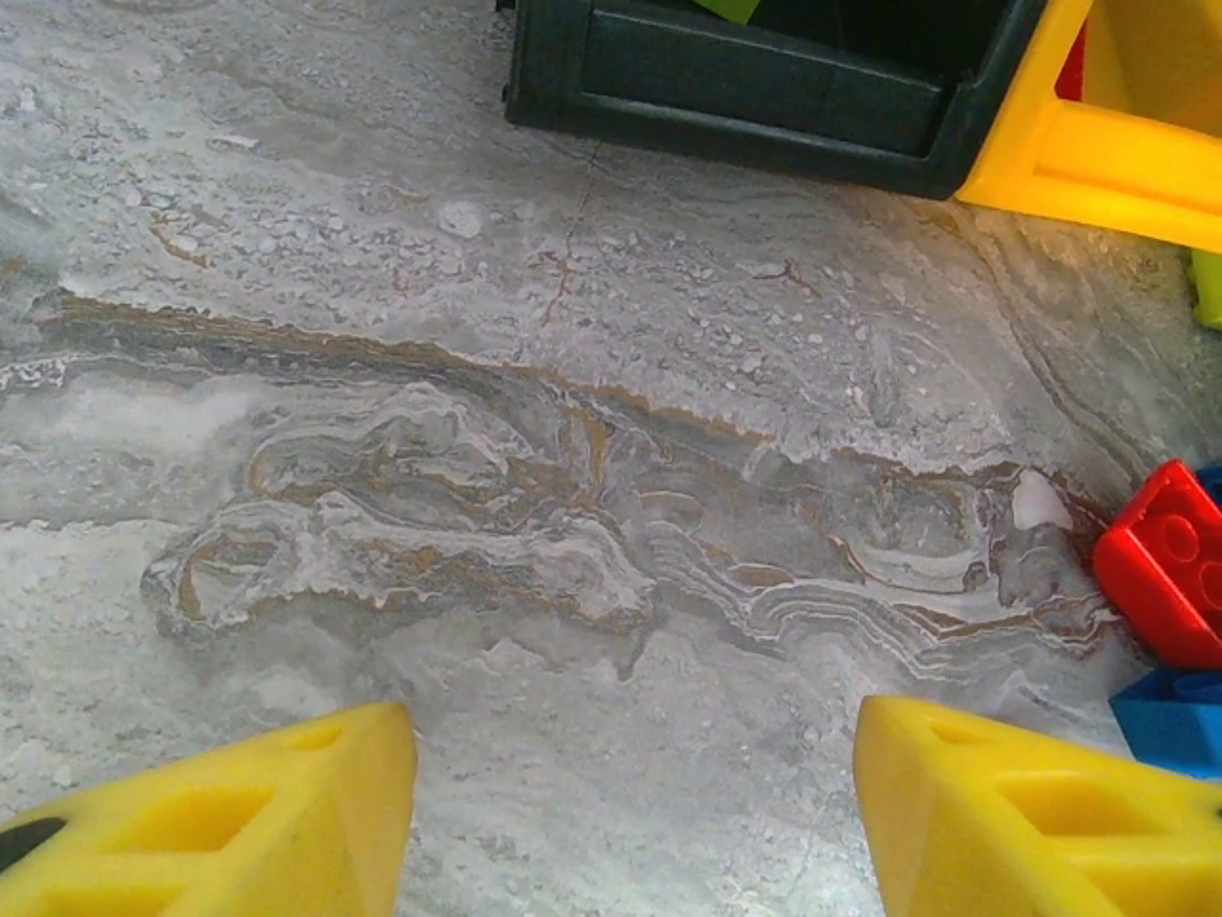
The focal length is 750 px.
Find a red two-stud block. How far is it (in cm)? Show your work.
Position in the image: (1159, 554)
Edges: (1158, 470), (1158, 656)
Apparent size = 656 − 470 = 186 px
Actual size ≈ 5.2 cm
Depth = focal length × actual size ÷ apparent size = 750 × 5.2 ÷ 186 = 21.0 cm
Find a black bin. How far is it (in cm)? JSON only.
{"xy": [881, 94], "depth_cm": 18.1}
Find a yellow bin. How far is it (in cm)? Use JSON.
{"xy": [1127, 157], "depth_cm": 20.3}
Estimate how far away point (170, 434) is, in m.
0.154
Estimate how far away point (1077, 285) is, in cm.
24.5
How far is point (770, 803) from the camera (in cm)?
17.1
